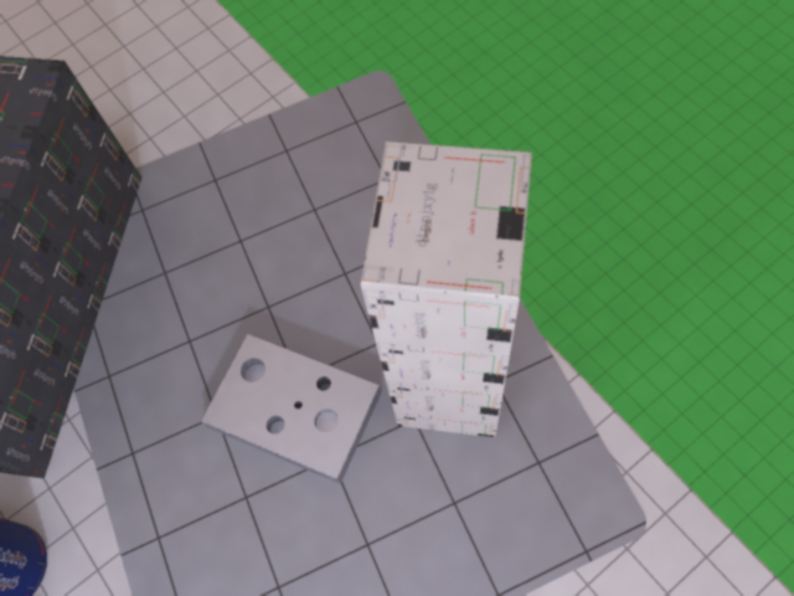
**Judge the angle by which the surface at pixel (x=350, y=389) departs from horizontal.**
0 degrees.

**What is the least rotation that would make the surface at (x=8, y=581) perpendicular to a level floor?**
0 degrees.

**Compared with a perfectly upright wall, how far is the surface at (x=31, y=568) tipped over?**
0 degrees.

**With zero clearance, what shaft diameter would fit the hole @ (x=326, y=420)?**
0.6 in.

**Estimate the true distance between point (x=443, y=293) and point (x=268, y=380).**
9.2 in.

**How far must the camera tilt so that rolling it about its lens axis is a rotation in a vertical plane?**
65 degrees.

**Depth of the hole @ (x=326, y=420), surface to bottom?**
0.3 in.

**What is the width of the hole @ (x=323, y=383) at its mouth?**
0.4 in.

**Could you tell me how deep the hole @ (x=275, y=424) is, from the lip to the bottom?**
0.5 in.

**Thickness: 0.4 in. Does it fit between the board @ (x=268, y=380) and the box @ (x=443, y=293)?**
Yep.

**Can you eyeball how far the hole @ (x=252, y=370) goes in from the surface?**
0.5 in.

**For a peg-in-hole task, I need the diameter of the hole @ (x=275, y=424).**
0.5 in.

